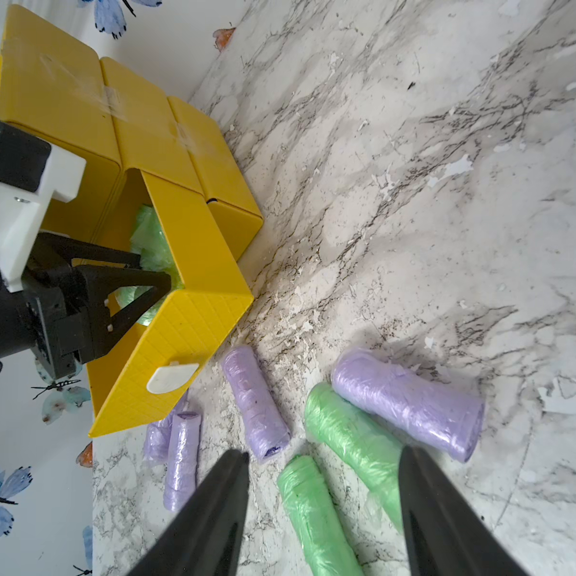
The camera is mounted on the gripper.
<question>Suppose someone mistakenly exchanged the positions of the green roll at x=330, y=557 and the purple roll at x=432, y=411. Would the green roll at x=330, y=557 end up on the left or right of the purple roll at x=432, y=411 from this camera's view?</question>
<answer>right</answer>
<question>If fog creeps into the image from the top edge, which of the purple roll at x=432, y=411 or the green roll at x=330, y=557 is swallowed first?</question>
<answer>the purple roll</answer>
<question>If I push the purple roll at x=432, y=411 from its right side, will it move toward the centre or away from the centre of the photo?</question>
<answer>toward the centre</answer>
